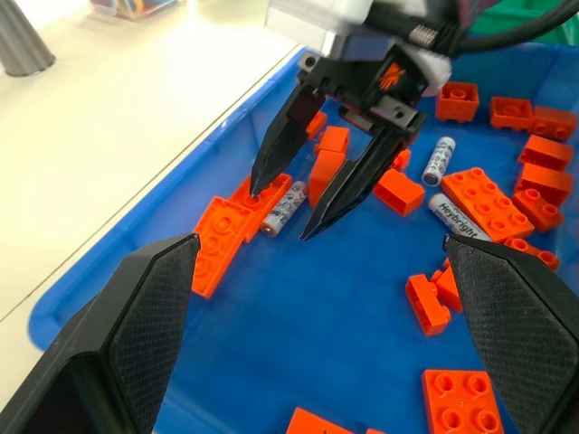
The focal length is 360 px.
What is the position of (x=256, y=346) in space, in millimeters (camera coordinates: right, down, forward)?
(-17, 71, 199)

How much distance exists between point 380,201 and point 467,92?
0.462 feet

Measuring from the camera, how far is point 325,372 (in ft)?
0.612

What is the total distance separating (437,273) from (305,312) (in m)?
0.080

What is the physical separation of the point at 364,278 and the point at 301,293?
0.130 ft

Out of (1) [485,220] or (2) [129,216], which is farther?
(1) [485,220]

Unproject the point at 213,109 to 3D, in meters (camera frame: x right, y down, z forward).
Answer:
(-0.073, -0.110, 0.356)

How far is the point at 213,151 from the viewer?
0.221m

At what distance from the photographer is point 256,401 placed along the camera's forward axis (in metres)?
0.181

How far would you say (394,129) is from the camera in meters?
0.175

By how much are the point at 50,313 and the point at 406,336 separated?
175 mm

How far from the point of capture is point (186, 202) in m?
0.214

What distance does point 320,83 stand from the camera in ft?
0.591

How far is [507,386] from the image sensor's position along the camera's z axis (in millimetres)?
72

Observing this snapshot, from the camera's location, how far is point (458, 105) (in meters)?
0.293

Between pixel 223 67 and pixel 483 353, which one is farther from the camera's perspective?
pixel 223 67

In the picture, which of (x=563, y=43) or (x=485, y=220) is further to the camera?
(x=563, y=43)

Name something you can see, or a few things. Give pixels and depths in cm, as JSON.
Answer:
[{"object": "slim silver-white battery", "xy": [282, 207], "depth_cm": 24.4}]
